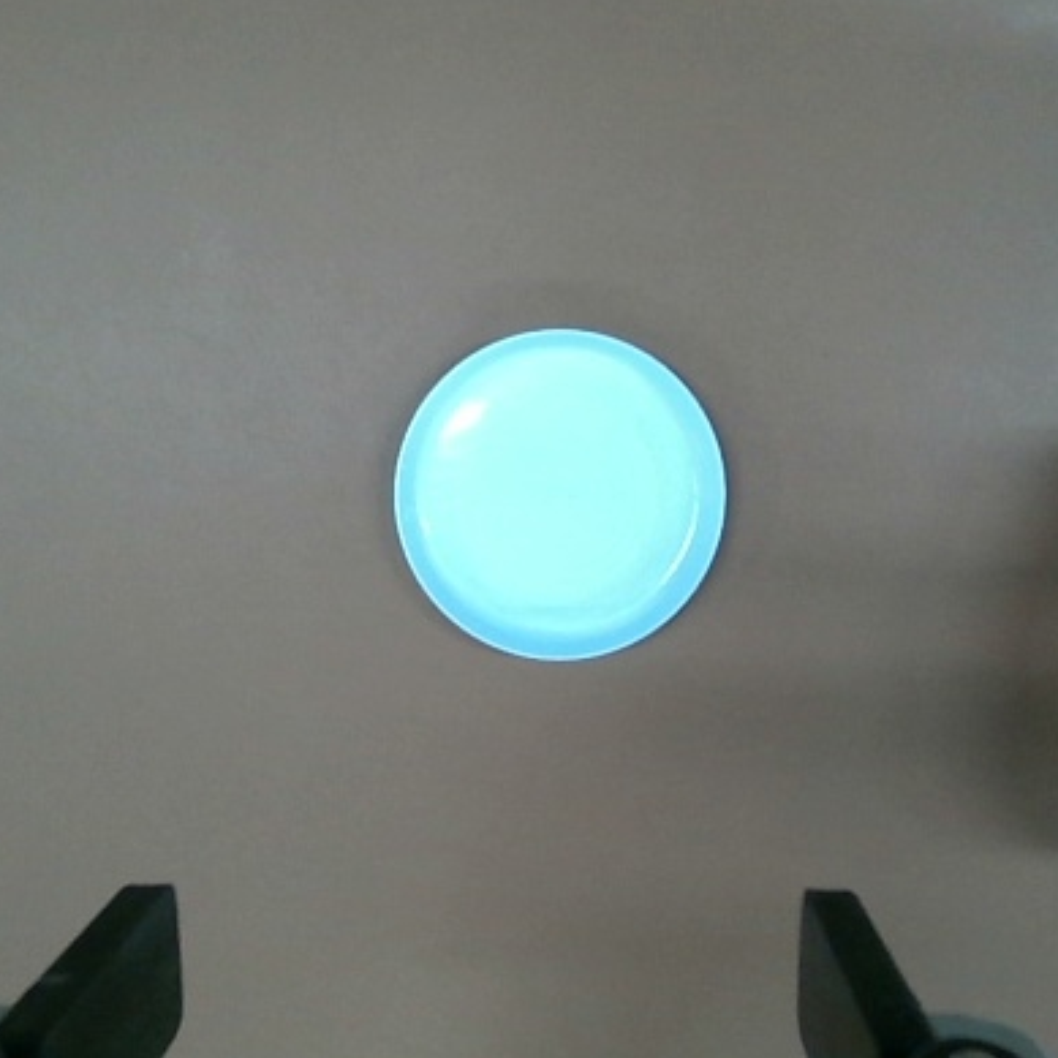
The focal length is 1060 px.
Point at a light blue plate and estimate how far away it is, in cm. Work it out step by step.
Location: (561, 485)
Edges: (395, 495), (724, 495)
Span in pixels = 724 - 395 = 329 px
Physical span ~ 18.6 cm
Depth = focal length * physical span / span in pixels = 1060 * 18.6 / 329 = 59.9 cm
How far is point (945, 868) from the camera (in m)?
0.632
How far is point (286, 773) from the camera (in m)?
0.627
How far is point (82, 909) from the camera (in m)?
0.635
